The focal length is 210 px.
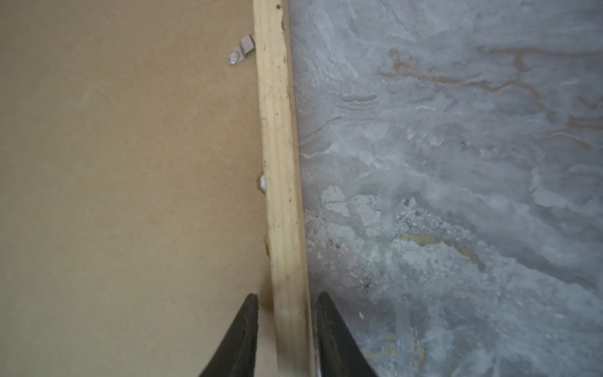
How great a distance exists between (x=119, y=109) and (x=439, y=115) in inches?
7.03

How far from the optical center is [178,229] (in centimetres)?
11.9

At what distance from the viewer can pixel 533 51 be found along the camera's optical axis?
0.096m

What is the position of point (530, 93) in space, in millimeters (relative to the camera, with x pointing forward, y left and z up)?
(95, -111, 39)

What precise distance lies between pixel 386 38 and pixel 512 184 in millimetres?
88

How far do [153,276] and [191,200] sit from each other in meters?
0.047

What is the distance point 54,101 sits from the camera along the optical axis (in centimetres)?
13.8

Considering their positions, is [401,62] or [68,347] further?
[68,347]

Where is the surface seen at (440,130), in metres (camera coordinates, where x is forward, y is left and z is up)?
(0.101, -0.074, 0.025)

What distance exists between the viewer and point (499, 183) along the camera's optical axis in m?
0.096

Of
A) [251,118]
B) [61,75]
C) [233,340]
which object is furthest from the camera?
[61,75]

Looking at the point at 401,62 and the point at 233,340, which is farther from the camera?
the point at 401,62

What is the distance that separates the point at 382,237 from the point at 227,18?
5.59 inches

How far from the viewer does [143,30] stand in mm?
130

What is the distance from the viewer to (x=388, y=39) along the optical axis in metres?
0.108

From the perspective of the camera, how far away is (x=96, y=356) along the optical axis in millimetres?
124

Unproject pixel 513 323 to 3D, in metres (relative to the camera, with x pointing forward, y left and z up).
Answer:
(0.093, -0.100, -0.057)

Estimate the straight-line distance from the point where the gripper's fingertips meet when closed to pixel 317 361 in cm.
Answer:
4.0

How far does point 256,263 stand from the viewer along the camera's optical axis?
114 millimetres

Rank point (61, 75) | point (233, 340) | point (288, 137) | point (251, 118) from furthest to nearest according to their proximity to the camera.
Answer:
point (61, 75), point (251, 118), point (288, 137), point (233, 340)

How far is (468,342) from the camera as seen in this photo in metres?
0.096

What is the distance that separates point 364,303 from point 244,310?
2.38 inches

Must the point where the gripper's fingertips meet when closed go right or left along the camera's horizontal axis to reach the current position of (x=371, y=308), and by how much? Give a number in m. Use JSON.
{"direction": "right", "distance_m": 0.043}

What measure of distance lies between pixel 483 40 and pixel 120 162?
0.202 meters

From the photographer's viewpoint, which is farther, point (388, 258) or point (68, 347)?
point (68, 347)

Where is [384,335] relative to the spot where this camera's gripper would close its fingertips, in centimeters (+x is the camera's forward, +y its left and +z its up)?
(0.8, -4.8, -1.8)

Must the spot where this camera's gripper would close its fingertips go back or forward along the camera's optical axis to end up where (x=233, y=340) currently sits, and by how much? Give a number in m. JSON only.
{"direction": "back", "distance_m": 0.027}
